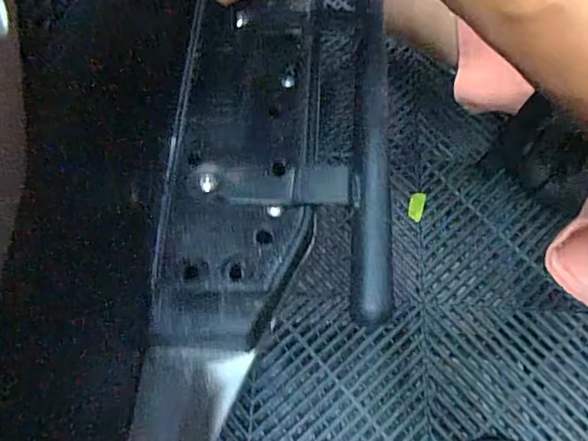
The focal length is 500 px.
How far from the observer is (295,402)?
58.0cm

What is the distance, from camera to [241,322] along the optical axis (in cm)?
27.1

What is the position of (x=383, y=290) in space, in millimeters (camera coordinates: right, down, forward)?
(112, 88, 630)

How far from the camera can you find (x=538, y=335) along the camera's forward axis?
2.009 ft

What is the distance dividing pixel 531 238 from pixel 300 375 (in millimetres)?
344

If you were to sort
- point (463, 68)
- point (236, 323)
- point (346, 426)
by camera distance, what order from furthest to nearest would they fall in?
point (346, 426) > point (463, 68) > point (236, 323)

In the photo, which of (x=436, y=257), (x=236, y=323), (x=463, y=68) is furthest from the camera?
(x=436, y=257)

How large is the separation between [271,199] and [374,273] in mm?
345

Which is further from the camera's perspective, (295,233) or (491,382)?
(491,382)

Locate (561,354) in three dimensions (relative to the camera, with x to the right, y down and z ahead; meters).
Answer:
(0.316, 0.158, 0.602)

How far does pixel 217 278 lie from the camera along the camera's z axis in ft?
0.965

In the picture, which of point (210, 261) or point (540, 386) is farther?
point (540, 386)

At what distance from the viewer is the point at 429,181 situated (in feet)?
2.227

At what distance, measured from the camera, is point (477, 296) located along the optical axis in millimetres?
631

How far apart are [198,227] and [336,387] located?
344 mm

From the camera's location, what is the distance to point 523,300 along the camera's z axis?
2.050ft

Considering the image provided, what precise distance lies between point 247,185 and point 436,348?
0.387m

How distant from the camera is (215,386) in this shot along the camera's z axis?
0.252 metres

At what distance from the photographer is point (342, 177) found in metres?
0.329

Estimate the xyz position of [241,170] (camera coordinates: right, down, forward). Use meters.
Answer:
(-0.035, -0.033, 0.333)

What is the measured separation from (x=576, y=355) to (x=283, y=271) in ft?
1.548

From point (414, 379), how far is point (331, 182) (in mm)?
357
